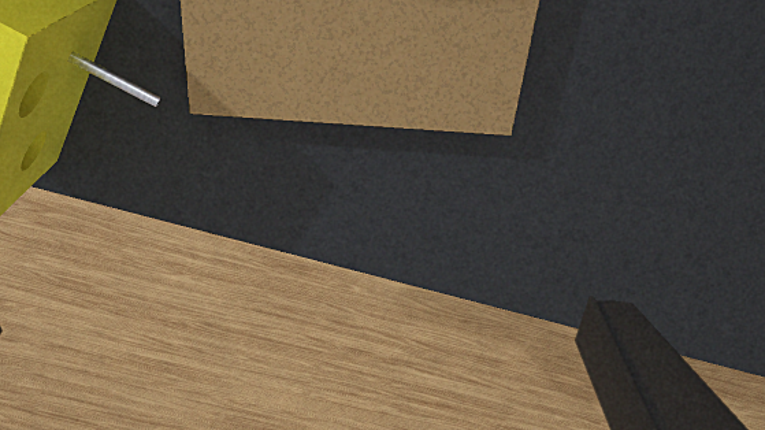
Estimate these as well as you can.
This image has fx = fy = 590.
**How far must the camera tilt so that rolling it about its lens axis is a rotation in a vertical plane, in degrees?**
58

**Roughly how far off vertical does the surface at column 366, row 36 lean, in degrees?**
90

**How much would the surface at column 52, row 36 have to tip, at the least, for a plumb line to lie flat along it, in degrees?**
0

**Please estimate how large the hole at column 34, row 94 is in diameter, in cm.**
3.0

